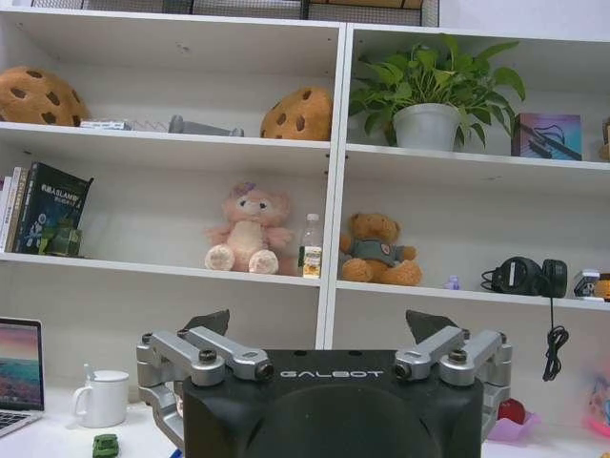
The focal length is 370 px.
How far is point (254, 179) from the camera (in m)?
1.179
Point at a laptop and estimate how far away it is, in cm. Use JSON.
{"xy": [19, 368], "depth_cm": 76.7}
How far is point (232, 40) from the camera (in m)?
1.071
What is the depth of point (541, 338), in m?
1.084
